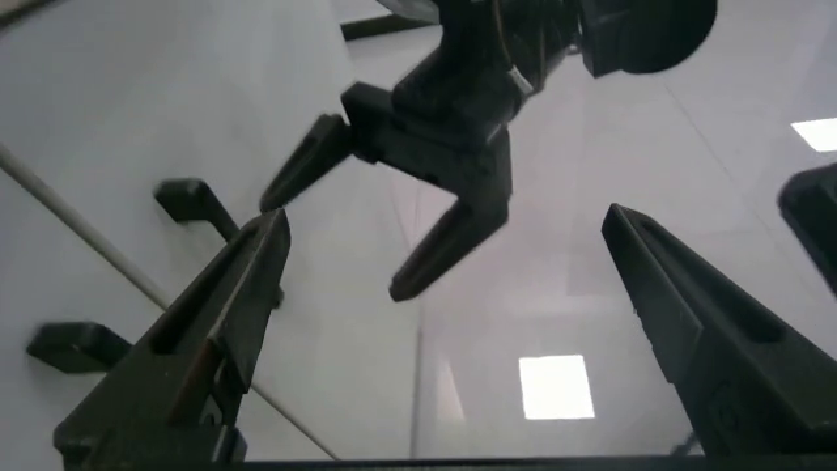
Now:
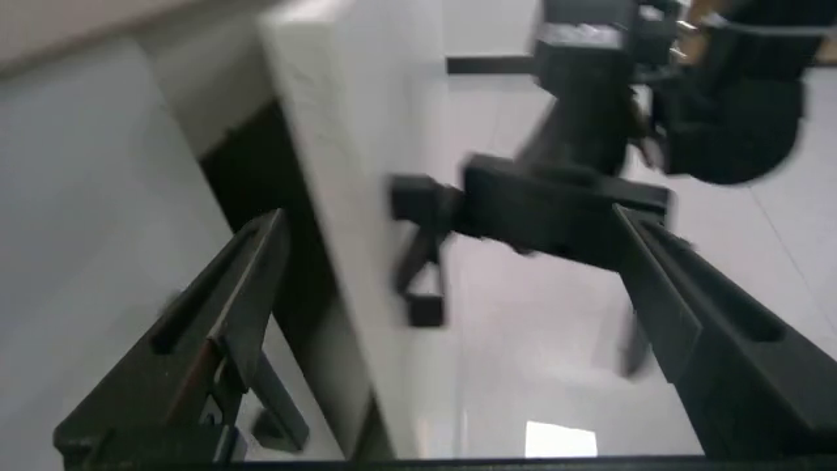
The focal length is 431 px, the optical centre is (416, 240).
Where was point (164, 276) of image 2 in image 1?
[43, 313]
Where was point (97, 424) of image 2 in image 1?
on the gripper
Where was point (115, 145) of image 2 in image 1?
out of view
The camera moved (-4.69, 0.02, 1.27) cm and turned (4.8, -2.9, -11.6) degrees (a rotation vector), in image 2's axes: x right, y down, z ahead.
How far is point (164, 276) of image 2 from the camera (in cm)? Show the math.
Match in image 1: (43, 313)
Lens distortion: small
Corrected for the turn = (43, 313) rotated by (-4.8, 2.9, 11.6) degrees = (66, 274)
Shift in x = 66 - 164 = -98 px
Pixels from centre = 66 - 416 = -350 px
Depth = (focal length × move right - pixels from centre × move ahead) / shift = (431 × (-4.69) - (-350) × 1.27) / (-98) = (-2021.39 - (-444.5)) / (-98) = -1576.89 / (-98) = 16.1 cm
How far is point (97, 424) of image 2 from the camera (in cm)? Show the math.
Match in image 1: it moves with the camera, so can't triangulate
Estimated depth ≈ 6.5 cm
